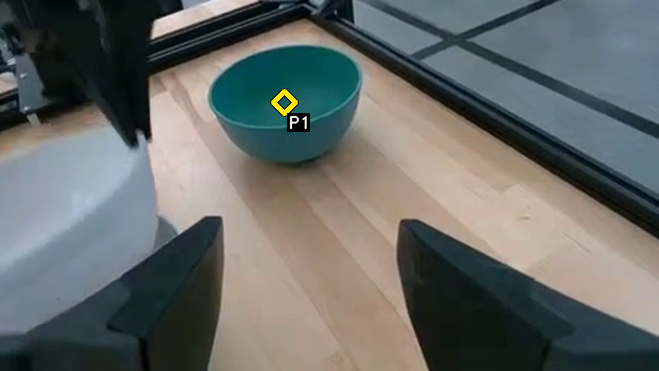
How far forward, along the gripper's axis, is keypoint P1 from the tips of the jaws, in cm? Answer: 42.9 cm
